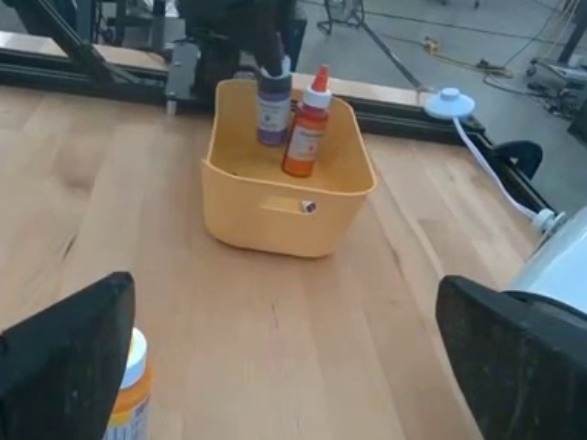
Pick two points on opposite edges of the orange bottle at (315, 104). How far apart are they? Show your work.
True span: about 11.4 cm
Edge pixels: (296, 176), (326, 65)
Span in the image = sqrt((326 - 296)^2 + (176 - 65)^2) = 115 px
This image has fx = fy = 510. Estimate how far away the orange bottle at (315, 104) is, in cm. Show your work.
Distance from the camera = focal length * true span / span in the image = 510 * 11.4 / 115 = 50.6 cm
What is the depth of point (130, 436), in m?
0.237
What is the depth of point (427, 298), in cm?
41.6
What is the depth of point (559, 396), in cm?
7.1
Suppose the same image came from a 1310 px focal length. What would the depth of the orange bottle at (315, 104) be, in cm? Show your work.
Distance from the camera = focal length * true span / span in the image = 1310 * 11.4 / 115 = 129.9 cm
